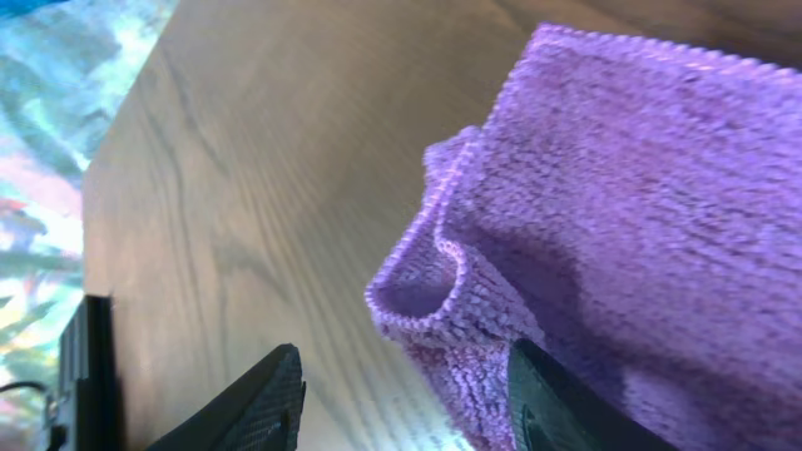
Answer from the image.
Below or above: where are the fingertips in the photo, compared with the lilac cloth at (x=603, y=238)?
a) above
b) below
b
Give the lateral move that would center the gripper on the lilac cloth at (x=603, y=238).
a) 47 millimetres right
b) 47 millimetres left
a
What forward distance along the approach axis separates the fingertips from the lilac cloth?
11 millimetres
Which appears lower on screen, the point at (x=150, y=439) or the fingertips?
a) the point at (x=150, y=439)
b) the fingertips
a
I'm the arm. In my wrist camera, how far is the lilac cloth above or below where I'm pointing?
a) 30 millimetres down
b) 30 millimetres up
b
